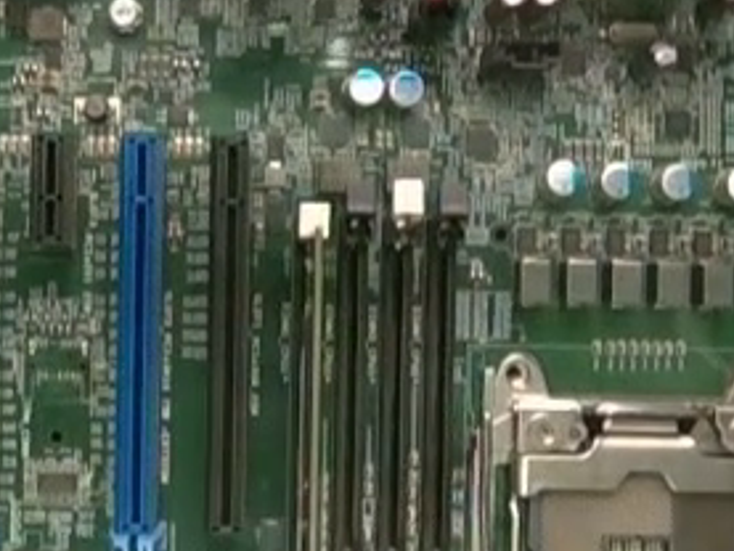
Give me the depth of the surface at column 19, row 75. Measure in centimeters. 23.8 cm
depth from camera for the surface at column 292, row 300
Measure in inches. 9.6 in
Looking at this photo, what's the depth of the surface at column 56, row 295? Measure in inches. 9.4 in
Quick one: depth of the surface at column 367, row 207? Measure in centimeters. 22.8 cm
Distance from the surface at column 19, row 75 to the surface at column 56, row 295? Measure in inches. 2.1 in
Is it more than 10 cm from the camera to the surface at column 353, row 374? Yes
